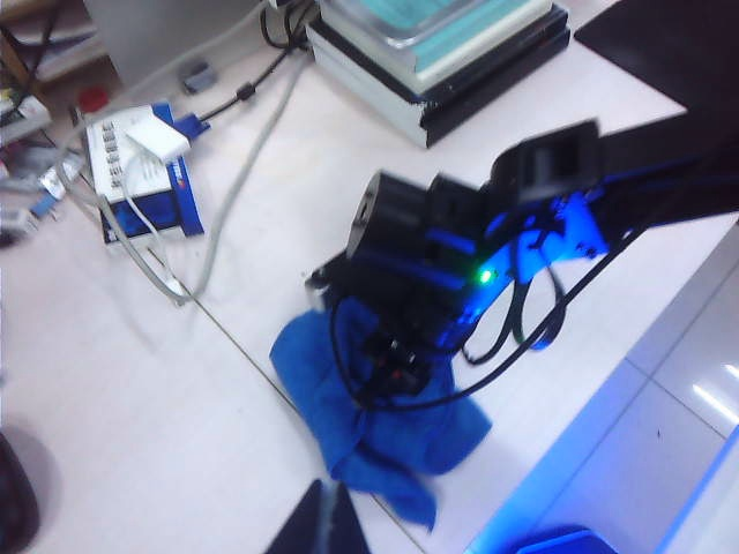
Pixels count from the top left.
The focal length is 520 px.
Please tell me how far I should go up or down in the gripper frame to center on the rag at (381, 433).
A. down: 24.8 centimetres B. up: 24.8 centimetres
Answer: A
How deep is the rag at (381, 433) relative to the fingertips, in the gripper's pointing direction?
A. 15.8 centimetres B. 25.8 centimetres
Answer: B
